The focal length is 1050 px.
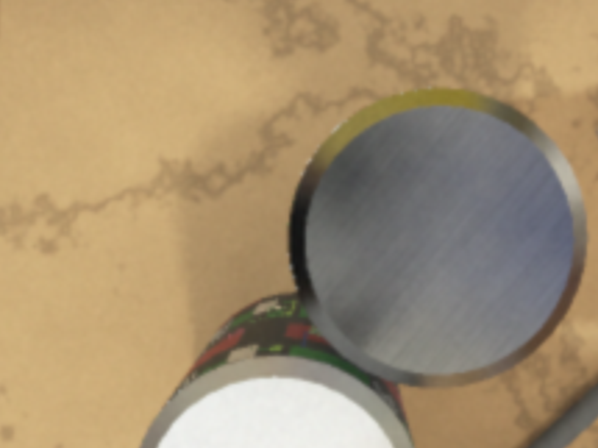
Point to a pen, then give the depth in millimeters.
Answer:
[563, 432], 339 millimeters

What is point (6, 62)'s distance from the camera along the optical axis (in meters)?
0.348

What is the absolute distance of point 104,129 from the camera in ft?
1.142

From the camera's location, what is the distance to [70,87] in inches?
13.69

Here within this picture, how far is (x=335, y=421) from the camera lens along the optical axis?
22.7 centimetres

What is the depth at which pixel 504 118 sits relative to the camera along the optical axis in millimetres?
223

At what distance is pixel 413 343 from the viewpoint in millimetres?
226
